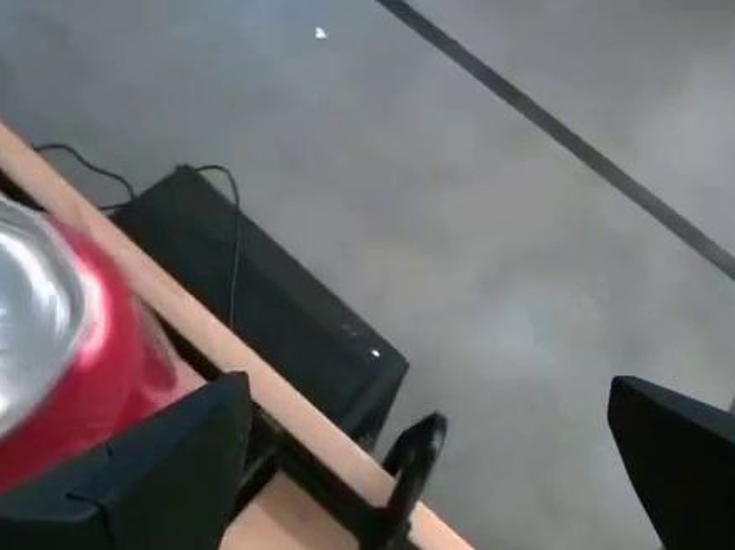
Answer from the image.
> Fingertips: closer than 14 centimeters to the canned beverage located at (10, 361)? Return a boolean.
True
